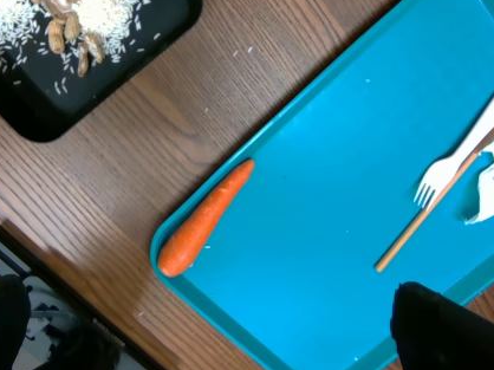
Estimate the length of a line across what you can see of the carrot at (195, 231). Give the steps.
Real size ≈ 13.6 cm
Edges: (163, 273), (251, 159)
Apparent size = √((251 - 163)² + (273 - 159)²) = 144 px
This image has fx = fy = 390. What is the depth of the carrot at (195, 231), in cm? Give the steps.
Distance from the camera = focal length · real size / apparent size = 390 · 13.6 / 144 = 36.8 cm
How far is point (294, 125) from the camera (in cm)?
36.1
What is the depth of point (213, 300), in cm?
40.5
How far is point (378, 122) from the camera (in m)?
0.365
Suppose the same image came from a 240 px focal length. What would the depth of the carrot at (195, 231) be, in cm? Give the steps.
Distance from the camera = focal length · real size / apparent size = 240 · 13.6 / 144 = 22.7 cm
